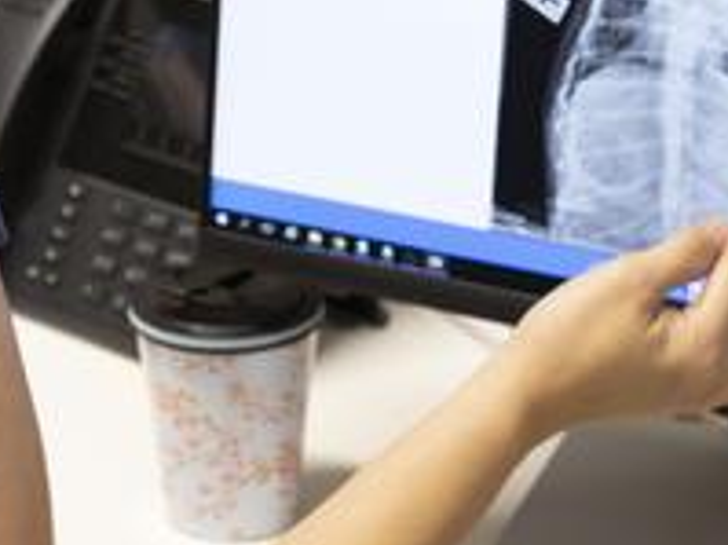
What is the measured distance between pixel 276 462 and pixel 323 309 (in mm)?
115

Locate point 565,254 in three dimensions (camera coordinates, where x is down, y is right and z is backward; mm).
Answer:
(-9, 95, -1514)

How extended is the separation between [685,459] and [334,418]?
0.19 m

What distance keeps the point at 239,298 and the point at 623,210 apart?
209mm

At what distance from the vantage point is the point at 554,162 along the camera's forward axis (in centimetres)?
151

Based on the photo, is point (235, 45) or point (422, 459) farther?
point (235, 45)

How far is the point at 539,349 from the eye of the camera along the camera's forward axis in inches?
53.3

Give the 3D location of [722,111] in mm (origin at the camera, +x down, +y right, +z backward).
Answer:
(-73, 162, -1458)

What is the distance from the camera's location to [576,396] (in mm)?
1362

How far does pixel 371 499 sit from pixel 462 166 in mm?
290

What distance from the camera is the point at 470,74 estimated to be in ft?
4.97

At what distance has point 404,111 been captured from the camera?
1.54 m

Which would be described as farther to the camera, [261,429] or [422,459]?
[261,429]

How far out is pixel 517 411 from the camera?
4.35 ft

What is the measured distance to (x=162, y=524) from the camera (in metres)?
1.61

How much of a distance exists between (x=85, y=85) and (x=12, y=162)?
63mm

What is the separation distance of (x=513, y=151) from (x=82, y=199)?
0.38 m

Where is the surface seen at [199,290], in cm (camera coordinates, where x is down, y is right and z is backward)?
(1, -8, -161)

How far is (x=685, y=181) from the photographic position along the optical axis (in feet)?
4.84

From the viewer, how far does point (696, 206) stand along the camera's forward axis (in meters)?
1.48
